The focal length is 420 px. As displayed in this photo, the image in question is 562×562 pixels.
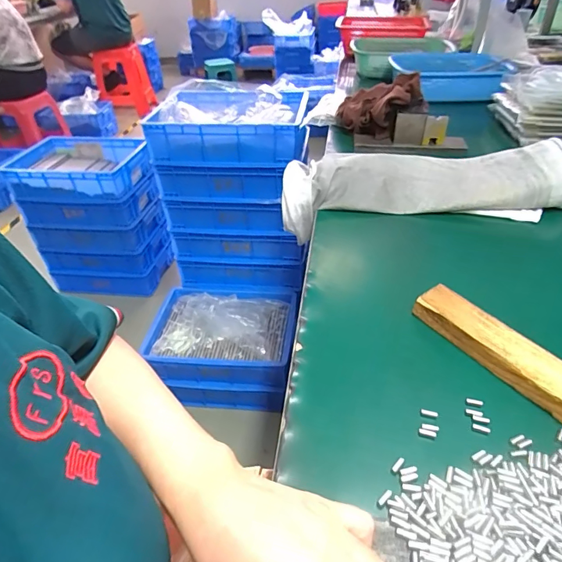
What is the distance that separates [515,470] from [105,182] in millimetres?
1314

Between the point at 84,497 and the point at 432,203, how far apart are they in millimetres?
533

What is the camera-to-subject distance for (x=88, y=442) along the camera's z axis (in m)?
0.20

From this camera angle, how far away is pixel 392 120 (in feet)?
2.50

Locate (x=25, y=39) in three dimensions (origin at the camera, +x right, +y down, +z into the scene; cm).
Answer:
(-118.1, -112.1, 201.3)

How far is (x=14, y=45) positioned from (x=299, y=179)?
2074mm

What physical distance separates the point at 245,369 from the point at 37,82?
190.4 centimetres

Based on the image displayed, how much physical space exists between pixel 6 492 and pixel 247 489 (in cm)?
12.2

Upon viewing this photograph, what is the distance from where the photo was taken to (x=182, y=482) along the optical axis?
248 mm

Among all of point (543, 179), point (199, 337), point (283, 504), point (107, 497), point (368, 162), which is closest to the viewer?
point (107, 497)

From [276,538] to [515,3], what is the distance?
1.87 meters

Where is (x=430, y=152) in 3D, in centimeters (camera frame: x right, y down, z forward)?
(26.2, -22.5, 73.2)

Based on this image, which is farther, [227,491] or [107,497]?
[227,491]

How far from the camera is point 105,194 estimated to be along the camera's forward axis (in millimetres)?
1339

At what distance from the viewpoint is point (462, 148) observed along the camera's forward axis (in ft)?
2.50

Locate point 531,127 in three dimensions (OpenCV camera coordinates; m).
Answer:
(0.460, -0.282, 0.760)

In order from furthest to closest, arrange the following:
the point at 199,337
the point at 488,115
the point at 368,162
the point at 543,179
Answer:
1. the point at 199,337
2. the point at 488,115
3. the point at 368,162
4. the point at 543,179

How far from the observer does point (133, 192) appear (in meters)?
1.40

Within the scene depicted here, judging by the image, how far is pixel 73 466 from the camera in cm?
19.0

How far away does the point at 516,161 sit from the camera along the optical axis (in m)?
0.62

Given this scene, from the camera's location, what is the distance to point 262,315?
1213 millimetres

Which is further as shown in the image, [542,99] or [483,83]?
[483,83]

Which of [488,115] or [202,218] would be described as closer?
[488,115]
